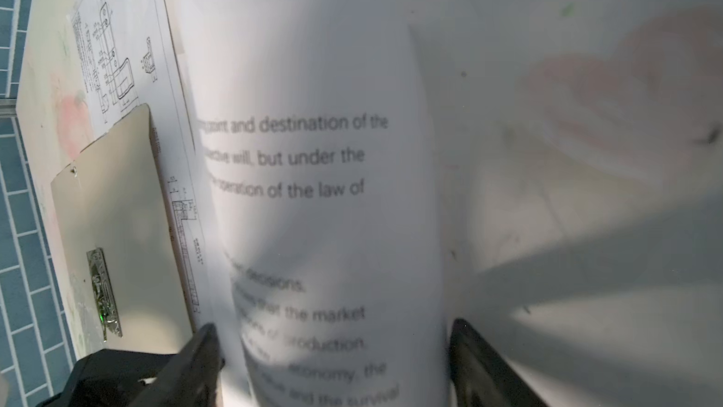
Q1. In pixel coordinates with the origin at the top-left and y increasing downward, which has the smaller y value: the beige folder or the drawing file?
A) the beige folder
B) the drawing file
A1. B

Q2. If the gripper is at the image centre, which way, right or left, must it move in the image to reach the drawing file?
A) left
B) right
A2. A

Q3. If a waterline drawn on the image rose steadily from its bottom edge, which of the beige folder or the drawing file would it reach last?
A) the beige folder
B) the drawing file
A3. B

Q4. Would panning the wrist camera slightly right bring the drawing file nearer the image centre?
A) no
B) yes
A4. A

